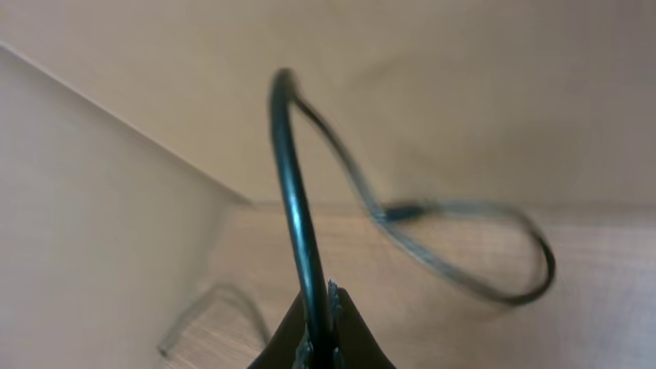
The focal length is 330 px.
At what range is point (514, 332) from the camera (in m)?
0.22

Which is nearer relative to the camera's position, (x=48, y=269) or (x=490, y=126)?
(x=490, y=126)

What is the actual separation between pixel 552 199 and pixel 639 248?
0.05 metres

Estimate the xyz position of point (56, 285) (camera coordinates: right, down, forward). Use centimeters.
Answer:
(-29.1, 10.7, 35.3)

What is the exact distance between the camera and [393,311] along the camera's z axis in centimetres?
28.1

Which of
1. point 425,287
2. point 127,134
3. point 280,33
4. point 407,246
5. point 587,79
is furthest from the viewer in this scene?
point 127,134

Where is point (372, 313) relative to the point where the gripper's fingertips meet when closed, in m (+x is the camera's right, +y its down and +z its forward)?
(0.039, 0.079, 0.197)

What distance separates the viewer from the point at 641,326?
0.610ft

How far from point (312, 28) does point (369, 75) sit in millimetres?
37

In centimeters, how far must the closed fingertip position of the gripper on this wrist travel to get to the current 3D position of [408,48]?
11.5

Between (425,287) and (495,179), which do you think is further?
(425,287)

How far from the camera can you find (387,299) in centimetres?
28.9

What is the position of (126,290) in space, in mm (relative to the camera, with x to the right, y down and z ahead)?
(-247, 128, 402)

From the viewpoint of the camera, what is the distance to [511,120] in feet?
0.55

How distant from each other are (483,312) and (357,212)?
15.6cm

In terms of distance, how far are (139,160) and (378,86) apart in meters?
0.35

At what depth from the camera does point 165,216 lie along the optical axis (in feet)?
1.43

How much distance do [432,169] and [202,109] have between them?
18.0 cm

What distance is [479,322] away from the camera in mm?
236

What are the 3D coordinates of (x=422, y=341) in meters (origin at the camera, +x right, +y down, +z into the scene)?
(0.072, 0.120, 0.254)

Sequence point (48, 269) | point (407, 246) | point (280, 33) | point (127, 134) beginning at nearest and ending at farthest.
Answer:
1. point (280, 33)
2. point (407, 246)
3. point (48, 269)
4. point (127, 134)

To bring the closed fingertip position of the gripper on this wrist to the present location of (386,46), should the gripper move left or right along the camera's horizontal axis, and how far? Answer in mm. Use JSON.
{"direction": "right", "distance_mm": 27}

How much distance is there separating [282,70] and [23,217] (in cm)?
33.2

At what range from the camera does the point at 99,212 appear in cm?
38.2

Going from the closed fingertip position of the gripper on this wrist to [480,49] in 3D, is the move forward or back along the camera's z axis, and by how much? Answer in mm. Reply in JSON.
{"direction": "forward", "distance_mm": 42}

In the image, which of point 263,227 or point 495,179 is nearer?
point 495,179

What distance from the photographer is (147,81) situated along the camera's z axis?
250 millimetres
